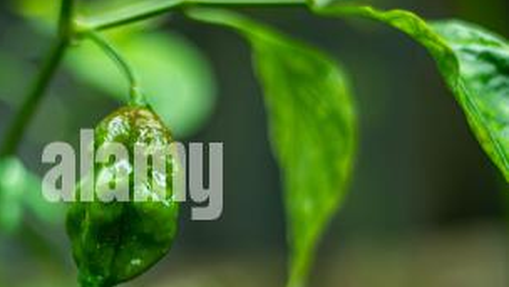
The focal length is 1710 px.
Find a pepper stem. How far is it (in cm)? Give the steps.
Location: (123, 67)
Opposite edges: (92, 31), (146, 104)
Apparent span = sqrt((146 - 92)^2 + (104 - 31)^2) = 91 px
Actual span ≈ 2.2 cm
Distance from the camera = focal length * actual span / apparent span = 1710 * 2.2 / 91 = 41.3 cm
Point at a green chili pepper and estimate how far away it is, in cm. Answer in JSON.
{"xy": [129, 219], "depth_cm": 37.4}
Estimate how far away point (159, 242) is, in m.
0.376
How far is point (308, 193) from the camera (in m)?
0.516
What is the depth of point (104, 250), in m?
0.373
